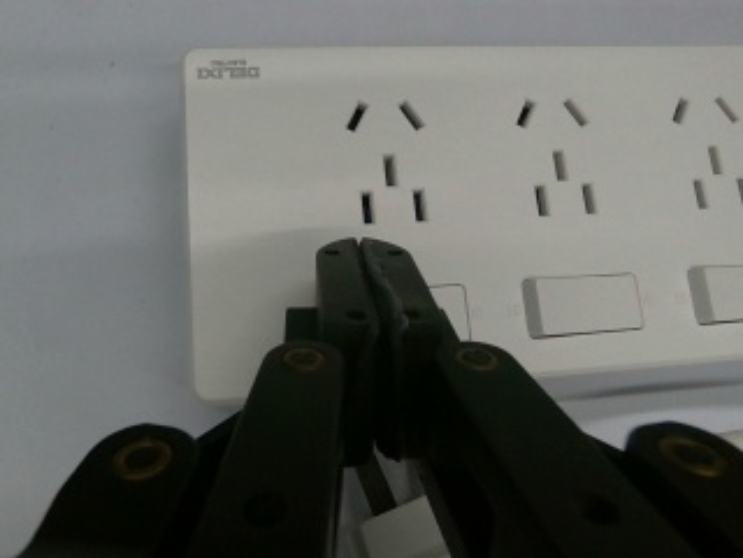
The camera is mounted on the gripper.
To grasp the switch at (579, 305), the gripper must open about 1.3 cm.
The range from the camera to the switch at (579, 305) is 11.8 cm.
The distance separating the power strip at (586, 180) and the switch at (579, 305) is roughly 3.2 cm.
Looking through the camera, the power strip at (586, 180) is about 12.5 cm away.
